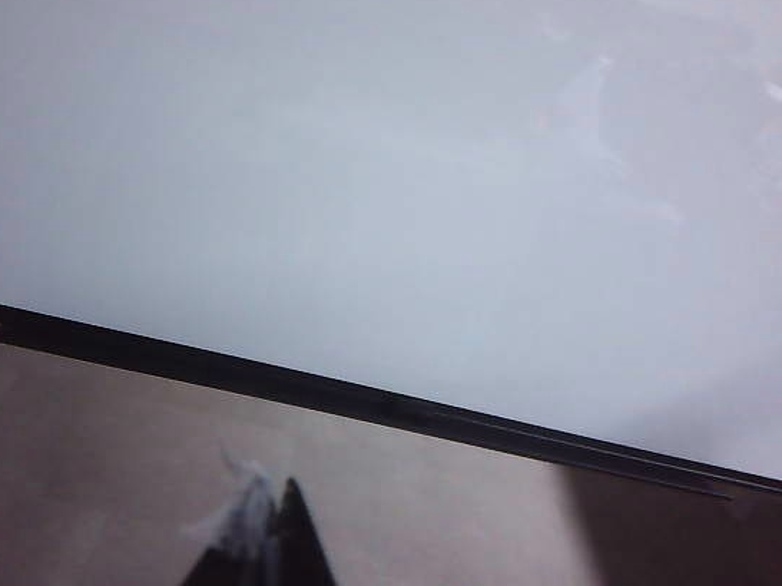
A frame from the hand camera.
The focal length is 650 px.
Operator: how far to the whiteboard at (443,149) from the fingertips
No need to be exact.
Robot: Approximately 0.37 m
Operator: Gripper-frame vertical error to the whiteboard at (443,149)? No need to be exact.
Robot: 0.08 m down
